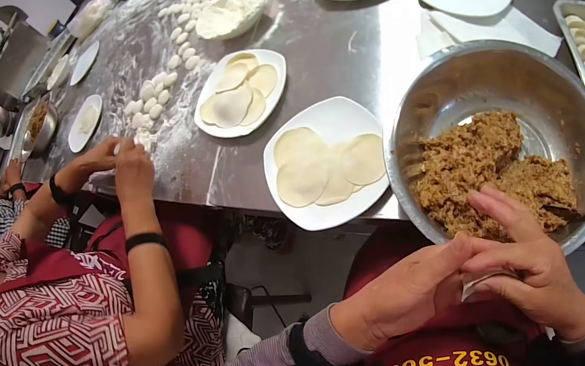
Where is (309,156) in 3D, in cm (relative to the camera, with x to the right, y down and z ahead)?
(2.4, -3.8, 45.4)

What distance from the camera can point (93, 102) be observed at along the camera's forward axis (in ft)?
2.531

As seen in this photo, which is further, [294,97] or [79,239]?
[79,239]

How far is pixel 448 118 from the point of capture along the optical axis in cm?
39.1

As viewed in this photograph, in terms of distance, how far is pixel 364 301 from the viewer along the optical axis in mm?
241

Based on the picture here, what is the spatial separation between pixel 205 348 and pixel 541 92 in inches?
27.28

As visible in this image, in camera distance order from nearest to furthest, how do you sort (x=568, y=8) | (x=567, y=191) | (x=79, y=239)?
1. (x=567, y=191)
2. (x=568, y=8)
3. (x=79, y=239)

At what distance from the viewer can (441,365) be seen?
0.279 m

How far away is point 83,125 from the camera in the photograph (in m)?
0.760

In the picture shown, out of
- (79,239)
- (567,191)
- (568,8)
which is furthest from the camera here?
(79,239)

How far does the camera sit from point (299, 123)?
1.547ft

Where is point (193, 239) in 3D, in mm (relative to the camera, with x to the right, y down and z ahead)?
(-190, 105, 577)

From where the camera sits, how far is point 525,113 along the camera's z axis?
1.143 feet

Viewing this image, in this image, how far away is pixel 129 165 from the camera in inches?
19.11

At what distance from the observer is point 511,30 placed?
1.283 feet

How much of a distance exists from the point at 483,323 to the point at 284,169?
1.132 feet

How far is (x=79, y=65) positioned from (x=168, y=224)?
822mm

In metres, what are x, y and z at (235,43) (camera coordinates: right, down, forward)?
(-0.129, -0.292, 0.622)

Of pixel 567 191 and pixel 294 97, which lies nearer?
pixel 567 191

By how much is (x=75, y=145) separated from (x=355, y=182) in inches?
31.35

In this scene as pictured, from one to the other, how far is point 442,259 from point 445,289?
59mm

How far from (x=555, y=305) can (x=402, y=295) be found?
13.3 cm
